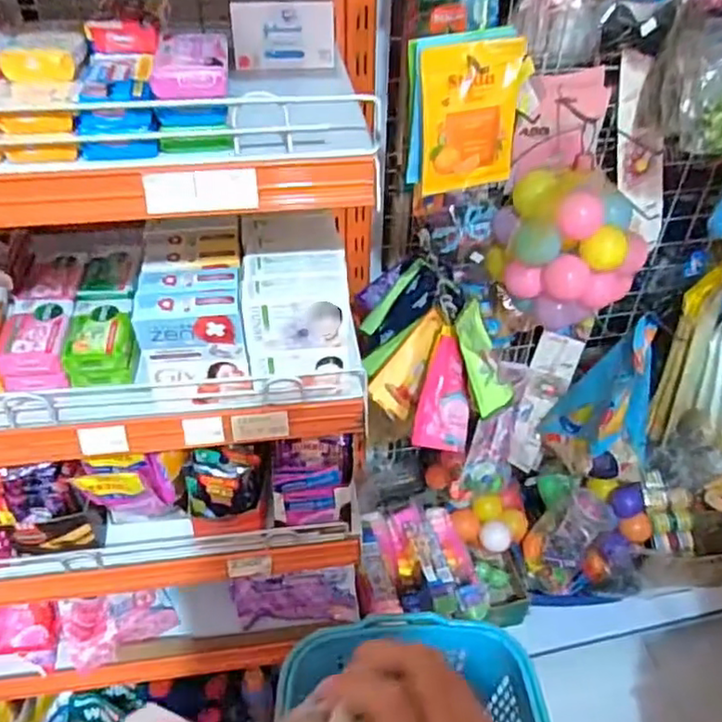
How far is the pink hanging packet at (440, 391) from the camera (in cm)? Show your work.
Opposite edges: (452, 333), (435, 450)
Actual size ≈ 14.3 cm
Apparent size = √((452 − 435)² + (450 − 333)²) = 118 px
Focal length ≈ 650 px
Depth = focal length × actual size / apparent size = 650 × 14.3 / 118 = 78.8 cm
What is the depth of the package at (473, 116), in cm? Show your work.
Opposite edges: (473, 42), (473, 187)
Actual size ≈ 13.7 cm
Apparent size = 187 − 42 = 145 px
Depth = focal length × actual size / apparent size = 650 × 13.7 / 145 = 61.4 cm
